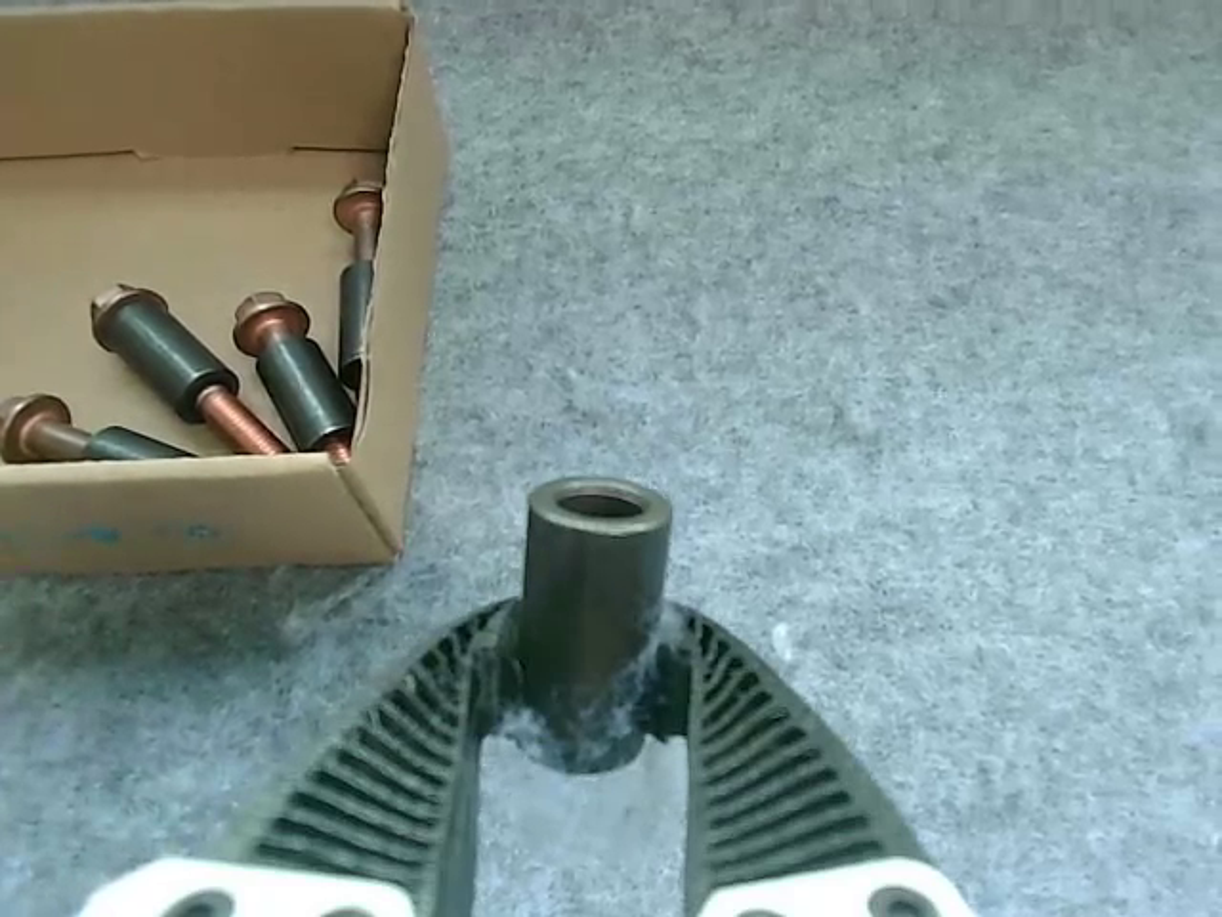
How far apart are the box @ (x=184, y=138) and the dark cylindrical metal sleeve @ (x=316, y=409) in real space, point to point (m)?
roughly 0.126 m
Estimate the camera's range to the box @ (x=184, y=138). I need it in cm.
Roughly 27.9 cm from the viewpoint.
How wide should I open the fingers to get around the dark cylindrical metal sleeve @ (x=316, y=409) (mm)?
Just about 16 mm.
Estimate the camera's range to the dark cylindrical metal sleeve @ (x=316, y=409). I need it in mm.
It's 220 mm away.
